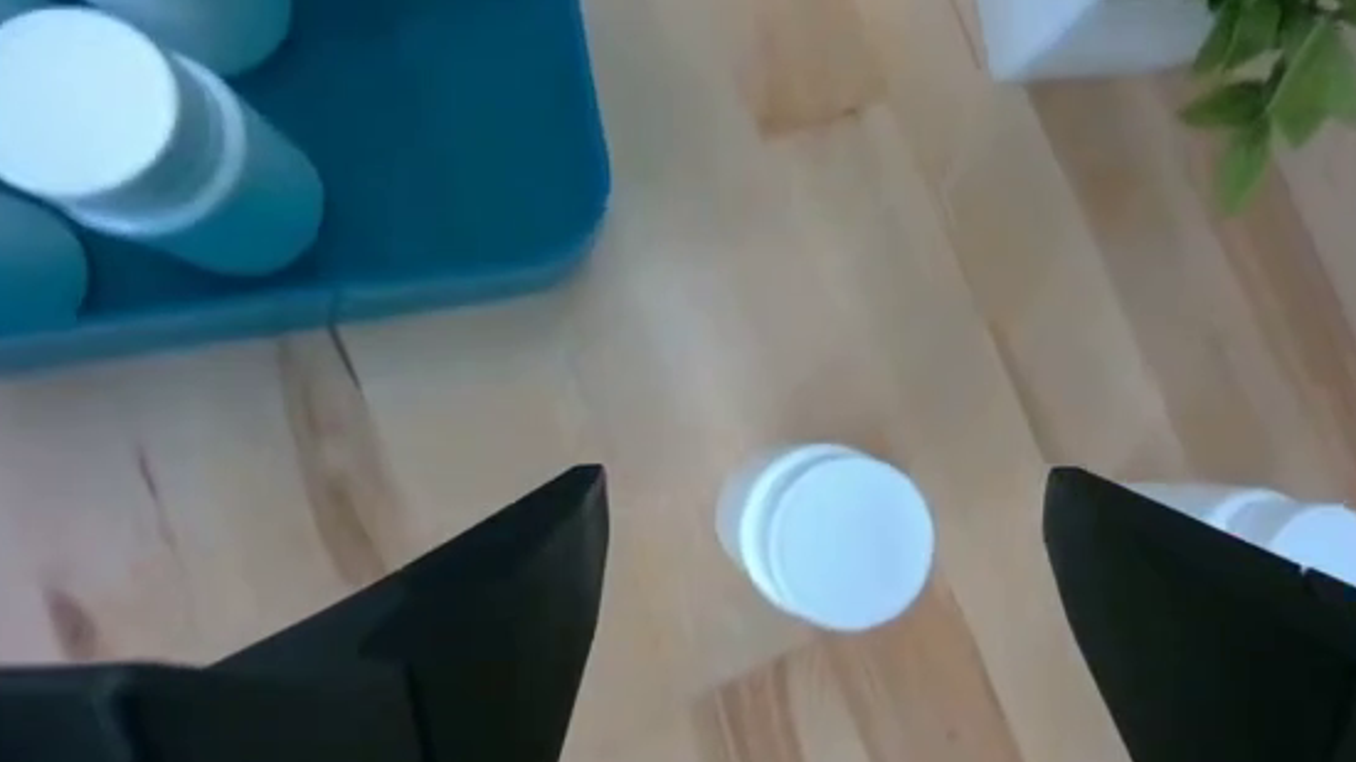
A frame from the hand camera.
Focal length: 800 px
- If the image were flipped left-to-right, on which side of the bottle located at x=107, y=129 would the white cap located at x=832, y=543 be, right or left? Return JSON.
- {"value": "left"}
- Reading the image from left to right, which do you come to first, the bottle located at x=107, y=129 or the white cap located at x=832, y=543? Return JSON.
- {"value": "the bottle"}
- Suppose the teal basket located at x=425, y=82 gets flicked horizontally so it crosses the whole picture before leaving. Does it go right or left? Return JSON.
- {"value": "right"}
